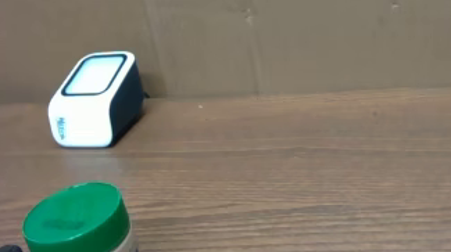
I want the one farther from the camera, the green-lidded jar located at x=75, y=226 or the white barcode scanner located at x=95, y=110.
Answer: The white barcode scanner.
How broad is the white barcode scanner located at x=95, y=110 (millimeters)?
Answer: Roughly 115 mm.
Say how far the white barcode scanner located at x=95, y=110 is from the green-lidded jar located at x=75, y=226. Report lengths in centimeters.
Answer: Roughly 28.9 cm.
